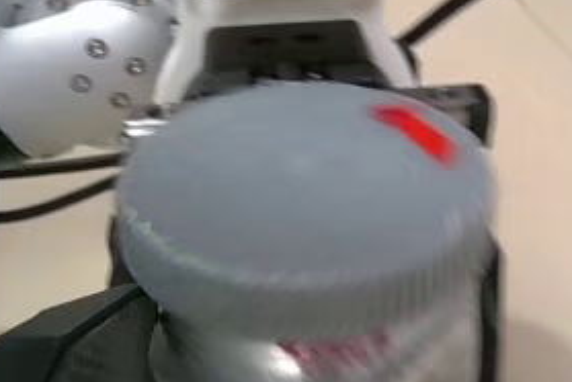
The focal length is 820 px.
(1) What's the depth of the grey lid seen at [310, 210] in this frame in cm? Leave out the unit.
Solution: 10.1
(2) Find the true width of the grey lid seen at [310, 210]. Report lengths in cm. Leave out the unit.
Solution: 4.7
